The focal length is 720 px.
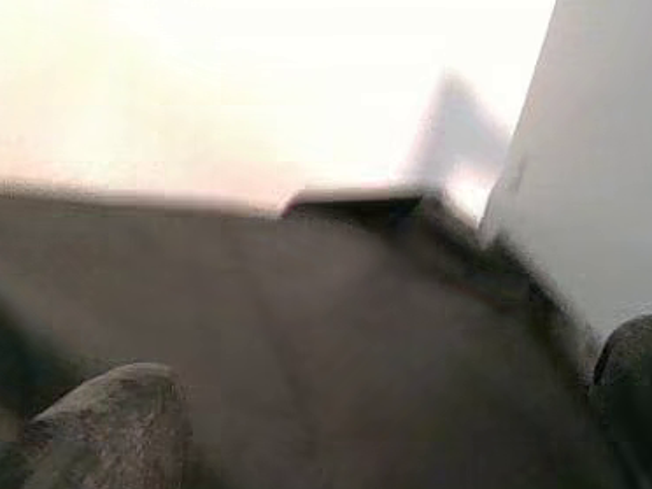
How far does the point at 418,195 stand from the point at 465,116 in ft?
0.274

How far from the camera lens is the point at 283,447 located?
0.249 m

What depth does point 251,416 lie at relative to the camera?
0.876 ft

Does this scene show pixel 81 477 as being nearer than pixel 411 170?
Yes

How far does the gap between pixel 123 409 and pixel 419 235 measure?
544 millimetres

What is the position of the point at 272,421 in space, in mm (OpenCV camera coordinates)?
(-20, 67, 266)

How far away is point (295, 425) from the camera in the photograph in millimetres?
268

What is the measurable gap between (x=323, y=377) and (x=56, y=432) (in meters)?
0.248

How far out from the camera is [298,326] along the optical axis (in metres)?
0.370

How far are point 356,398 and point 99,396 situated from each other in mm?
229

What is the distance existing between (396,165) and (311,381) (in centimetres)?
37.7

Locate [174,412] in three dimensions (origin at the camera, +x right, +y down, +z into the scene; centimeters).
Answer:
(-2.0, 2.2, 9.1)

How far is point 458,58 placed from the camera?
648 millimetres

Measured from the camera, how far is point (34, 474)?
0.219 ft

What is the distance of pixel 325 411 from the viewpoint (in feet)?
0.936

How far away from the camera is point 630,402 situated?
0.092 m

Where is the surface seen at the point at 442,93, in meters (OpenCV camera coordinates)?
(0.106, -0.135, 0.651)

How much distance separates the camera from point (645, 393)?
0.089 metres
